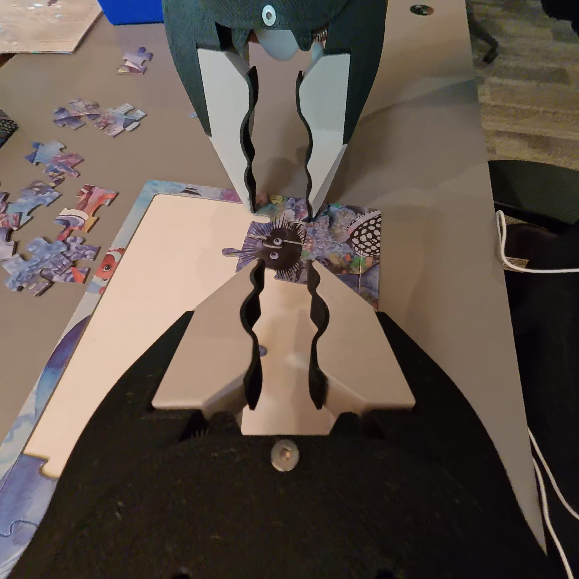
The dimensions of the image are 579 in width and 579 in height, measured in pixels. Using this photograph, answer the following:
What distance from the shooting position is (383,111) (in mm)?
267

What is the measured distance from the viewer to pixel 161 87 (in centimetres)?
28.8

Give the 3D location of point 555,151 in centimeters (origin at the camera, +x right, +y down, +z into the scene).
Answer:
(139.6, -72.3, 127.6)

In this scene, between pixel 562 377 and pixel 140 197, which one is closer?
pixel 562 377

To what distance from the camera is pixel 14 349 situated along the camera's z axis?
6.58 inches

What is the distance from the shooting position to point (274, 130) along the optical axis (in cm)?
25.5

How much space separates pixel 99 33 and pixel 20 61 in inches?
4.16

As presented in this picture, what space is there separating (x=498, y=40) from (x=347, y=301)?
111.12 inches

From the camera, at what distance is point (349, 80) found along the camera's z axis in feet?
0.397

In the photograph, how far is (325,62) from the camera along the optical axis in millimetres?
116

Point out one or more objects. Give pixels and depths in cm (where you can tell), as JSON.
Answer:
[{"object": "blue bin", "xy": [137, 12], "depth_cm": 33.7}, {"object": "white cord", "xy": [517, 266]}, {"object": "puzzle tray", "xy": [175, 191], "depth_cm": 22.3}]

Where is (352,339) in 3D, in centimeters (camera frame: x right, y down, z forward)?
(2.1, 1.7, 8.3)

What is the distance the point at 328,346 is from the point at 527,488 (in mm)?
160

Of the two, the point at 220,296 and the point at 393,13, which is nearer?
the point at 220,296

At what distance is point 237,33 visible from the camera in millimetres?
111

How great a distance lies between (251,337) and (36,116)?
384mm

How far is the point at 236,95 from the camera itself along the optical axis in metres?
0.131

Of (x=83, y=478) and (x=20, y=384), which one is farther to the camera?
(x=20, y=384)
